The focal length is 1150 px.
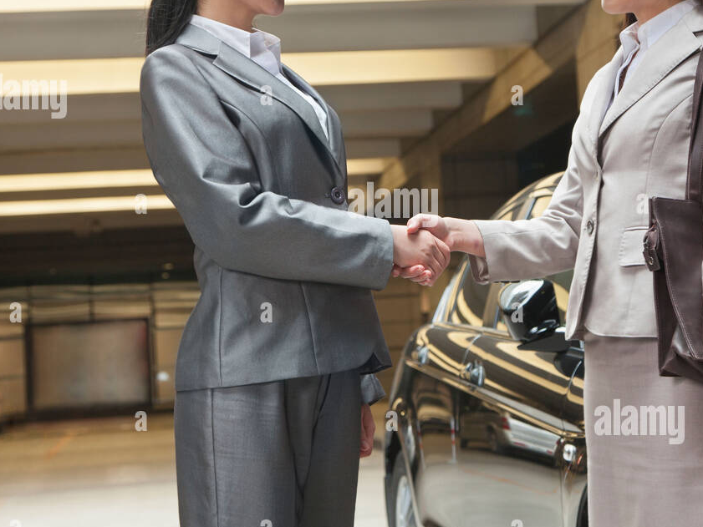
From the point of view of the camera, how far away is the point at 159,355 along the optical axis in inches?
1194

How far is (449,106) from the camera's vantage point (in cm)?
1470

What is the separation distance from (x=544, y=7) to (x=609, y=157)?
9640mm

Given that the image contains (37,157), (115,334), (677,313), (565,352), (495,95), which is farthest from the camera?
(115,334)

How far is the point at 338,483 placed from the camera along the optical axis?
211 cm

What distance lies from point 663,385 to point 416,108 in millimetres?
13397

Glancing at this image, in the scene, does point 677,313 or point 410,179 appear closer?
point 677,313

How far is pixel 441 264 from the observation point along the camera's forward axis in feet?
7.36

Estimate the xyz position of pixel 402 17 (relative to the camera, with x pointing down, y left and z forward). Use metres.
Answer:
(-2.39, -0.50, 11.16)

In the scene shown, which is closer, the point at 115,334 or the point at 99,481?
the point at 99,481

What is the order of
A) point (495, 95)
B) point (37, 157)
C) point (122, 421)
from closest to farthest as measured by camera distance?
point (495, 95) → point (37, 157) → point (122, 421)

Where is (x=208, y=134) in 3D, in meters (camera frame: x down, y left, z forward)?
(-0.22, 0.25, 2.00)

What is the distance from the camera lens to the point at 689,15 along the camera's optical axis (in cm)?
203

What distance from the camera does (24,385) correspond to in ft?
97.3

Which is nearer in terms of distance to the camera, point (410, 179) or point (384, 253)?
point (384, 253)

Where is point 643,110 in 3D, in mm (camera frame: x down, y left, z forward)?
(-268, -511, 1998)

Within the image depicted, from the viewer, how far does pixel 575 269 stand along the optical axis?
211cm

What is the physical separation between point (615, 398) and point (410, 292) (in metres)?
23.7

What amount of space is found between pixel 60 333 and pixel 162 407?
10.6 feet

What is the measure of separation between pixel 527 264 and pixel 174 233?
86.1 ft

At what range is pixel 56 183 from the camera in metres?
18.7

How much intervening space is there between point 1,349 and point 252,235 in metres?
29.1

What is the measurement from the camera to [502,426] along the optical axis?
339 centimetres
